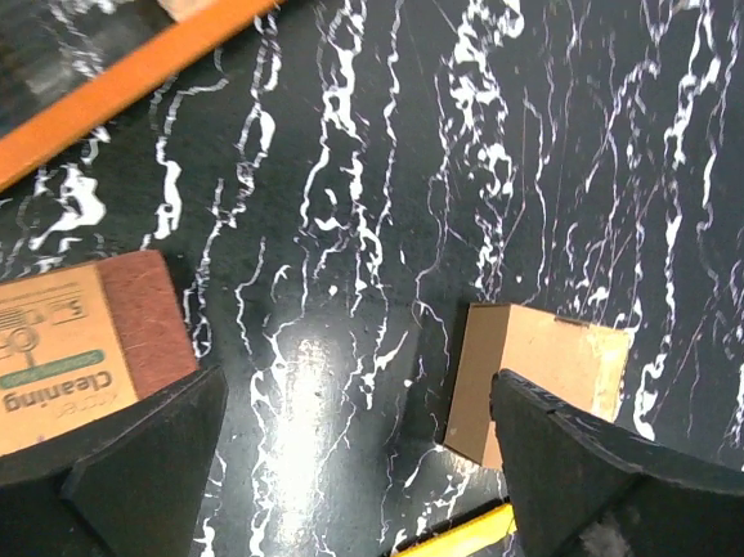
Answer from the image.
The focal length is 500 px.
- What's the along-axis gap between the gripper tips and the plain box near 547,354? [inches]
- approximately 4.8 inches
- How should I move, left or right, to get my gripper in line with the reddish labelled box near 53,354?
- left
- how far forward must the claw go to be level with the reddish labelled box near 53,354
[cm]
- approximately 7.1 centimeters
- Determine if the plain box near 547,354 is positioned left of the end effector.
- no
